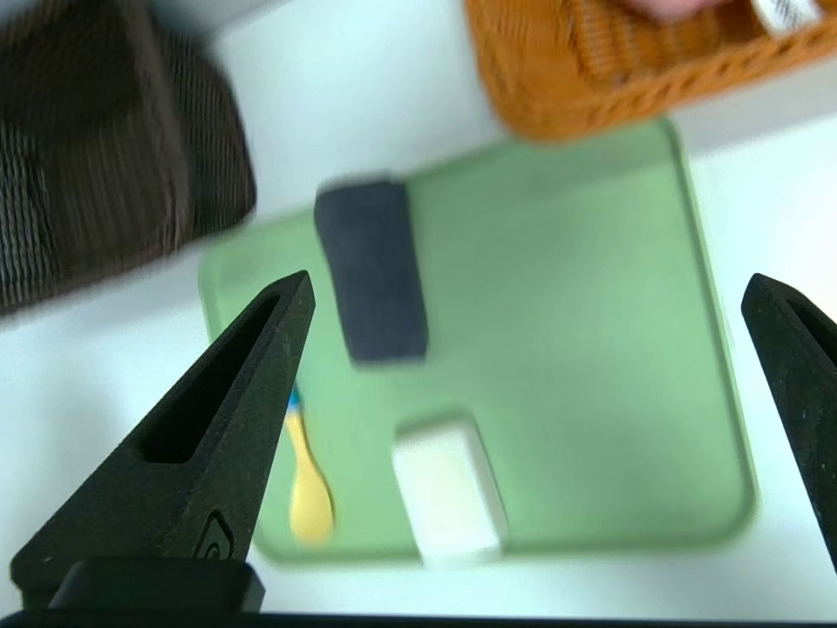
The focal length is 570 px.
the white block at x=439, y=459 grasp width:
0.063 meters.
